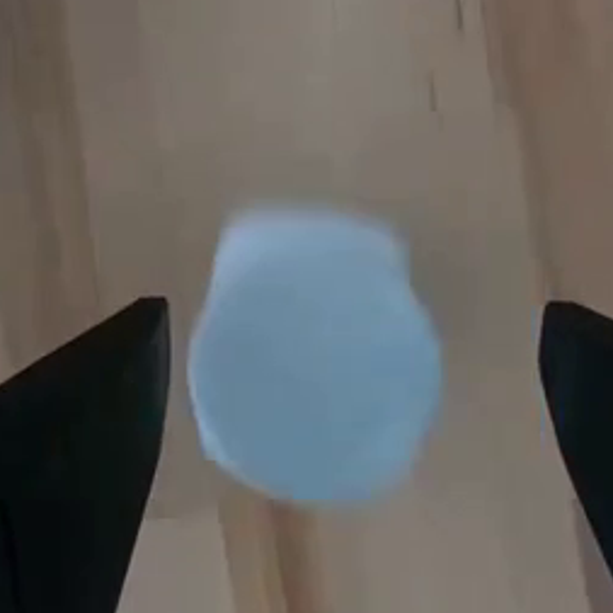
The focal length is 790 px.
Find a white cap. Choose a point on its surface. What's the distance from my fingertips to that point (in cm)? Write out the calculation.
Where the fingertips would meet: pixel (371, 343), depth ≈ 11.0 cm
White cap: pixel (318, 376), depth ≈ 12.1 cm
Forward = object depth - fingertip depth = 12.1 - 11.0 = 1.1 cm
Right of the fingertips ≈ -0.7 cm
Down from the fingertips ≈ 0.7 cm
Total distance = √(forward² + right² + down²) = √(1.1² + (-0.7)² + 0.7²) = 1.5 cm
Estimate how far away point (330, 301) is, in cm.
12.2
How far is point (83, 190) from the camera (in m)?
0.20
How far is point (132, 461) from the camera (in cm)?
8.5
